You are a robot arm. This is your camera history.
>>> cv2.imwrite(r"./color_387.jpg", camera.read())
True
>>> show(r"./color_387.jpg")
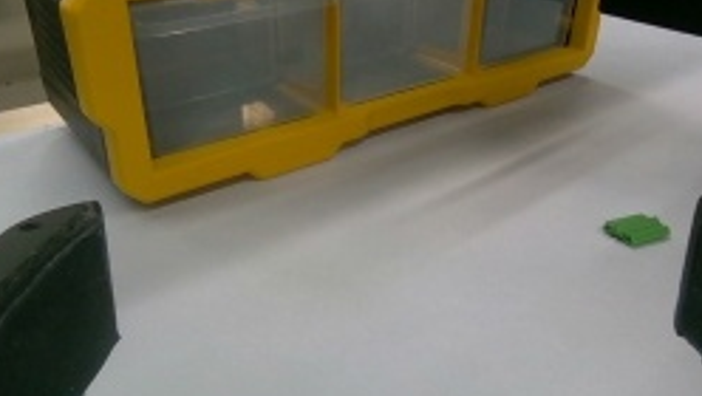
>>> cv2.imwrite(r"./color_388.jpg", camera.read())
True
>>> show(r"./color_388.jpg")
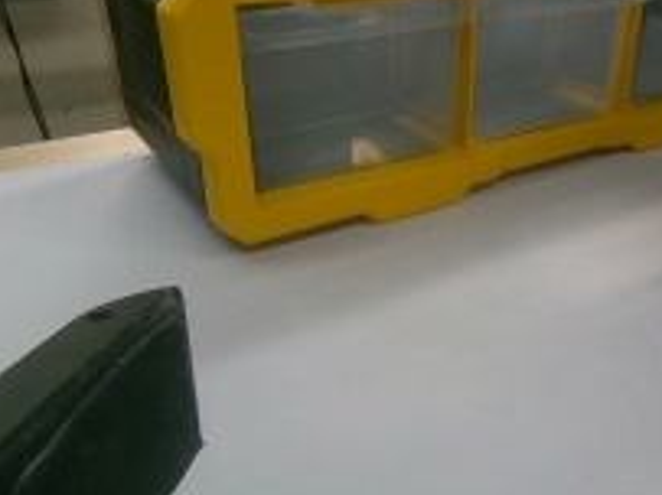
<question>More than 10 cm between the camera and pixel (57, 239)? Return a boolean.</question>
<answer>True</answer>
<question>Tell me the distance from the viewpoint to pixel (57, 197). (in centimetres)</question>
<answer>39.1 cm.</answer>
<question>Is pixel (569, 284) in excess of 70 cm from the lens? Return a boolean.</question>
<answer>False</answer>
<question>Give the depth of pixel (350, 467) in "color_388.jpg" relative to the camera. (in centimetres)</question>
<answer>21.7 cm.</answer>
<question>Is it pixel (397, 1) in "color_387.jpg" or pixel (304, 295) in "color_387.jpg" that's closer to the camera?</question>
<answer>Pixel (304, 295) in "color_387.jpg".</answer>
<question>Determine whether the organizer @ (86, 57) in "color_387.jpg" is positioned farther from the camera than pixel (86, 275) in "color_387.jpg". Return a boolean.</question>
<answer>True</answer>
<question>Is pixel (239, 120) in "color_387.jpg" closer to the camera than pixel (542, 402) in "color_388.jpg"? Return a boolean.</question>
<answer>False</answer>
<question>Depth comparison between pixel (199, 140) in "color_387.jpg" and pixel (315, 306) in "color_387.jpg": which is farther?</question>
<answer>Pixel (199, 140) in "color_387.jpg".</answer>
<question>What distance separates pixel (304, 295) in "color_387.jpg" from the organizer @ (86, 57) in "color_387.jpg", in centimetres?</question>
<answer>14.1 cm.</answer>
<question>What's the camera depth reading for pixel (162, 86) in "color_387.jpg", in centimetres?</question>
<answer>30.3 cm.</answer>
